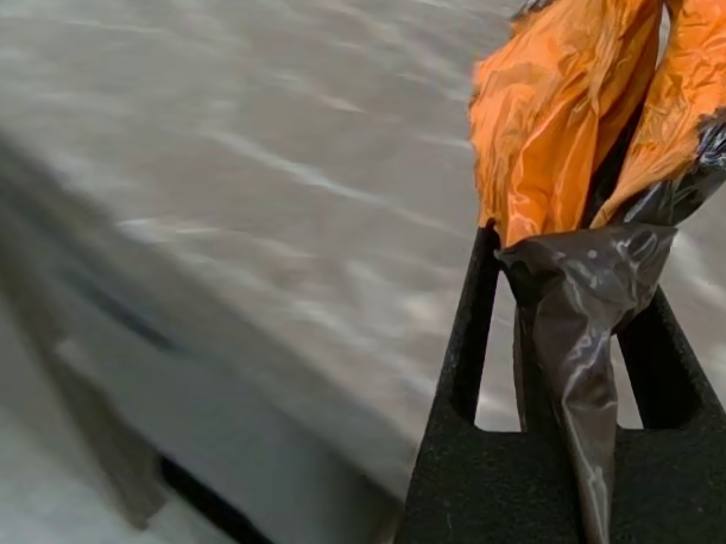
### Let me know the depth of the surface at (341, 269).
21.1 centimeters.

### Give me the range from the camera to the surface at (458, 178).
23.2 centimeters.

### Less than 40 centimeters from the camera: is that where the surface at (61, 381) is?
No.

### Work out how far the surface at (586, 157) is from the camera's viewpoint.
8.7 centimeters.

